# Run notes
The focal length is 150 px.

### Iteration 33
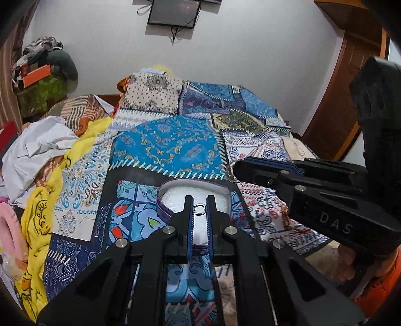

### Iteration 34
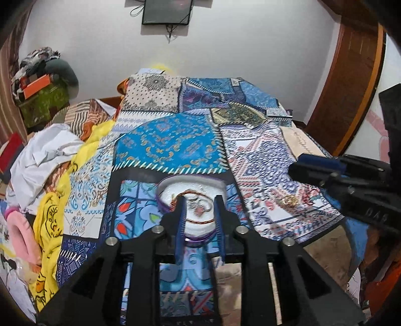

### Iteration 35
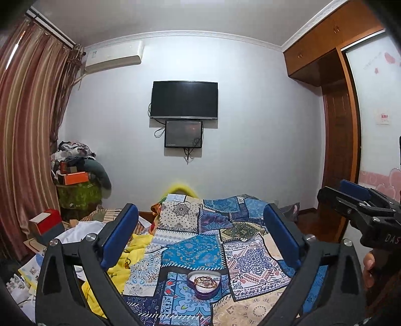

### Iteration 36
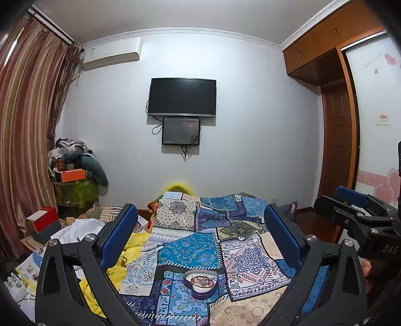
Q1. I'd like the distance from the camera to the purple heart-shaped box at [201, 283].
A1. Roughly 323 mm.

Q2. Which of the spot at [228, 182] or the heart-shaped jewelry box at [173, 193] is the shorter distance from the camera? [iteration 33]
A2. The heart-shaped jewelry box at [173, 193].

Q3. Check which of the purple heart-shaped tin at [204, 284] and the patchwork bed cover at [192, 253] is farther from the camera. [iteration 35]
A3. The patchwork bed cover.

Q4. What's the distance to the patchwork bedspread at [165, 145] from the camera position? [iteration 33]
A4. Roughly 295 mm.

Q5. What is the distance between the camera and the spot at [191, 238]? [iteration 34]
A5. Roughly 159 mm.

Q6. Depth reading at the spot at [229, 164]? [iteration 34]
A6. Roughly 301 mm.

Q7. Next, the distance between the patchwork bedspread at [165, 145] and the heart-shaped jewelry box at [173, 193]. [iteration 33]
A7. Roughly 123 mm.

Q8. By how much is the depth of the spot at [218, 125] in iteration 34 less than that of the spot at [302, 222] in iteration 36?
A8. 1284 mm.

